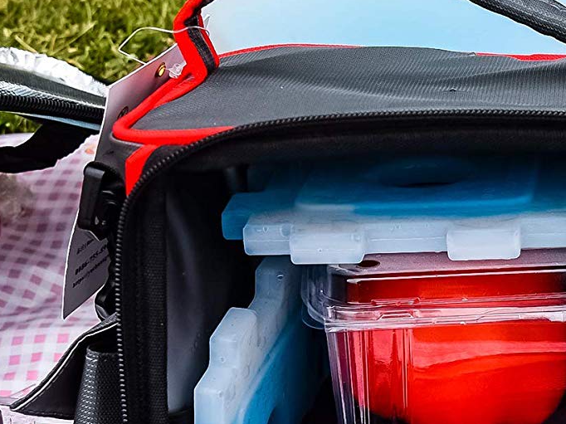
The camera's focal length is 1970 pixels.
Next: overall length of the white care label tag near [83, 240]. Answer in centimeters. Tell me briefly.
Looks like 10.5 cm.
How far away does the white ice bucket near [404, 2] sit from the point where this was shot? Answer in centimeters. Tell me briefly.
76.1 cm or so.
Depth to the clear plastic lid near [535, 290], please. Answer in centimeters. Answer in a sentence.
The depth is 69.9 cm.
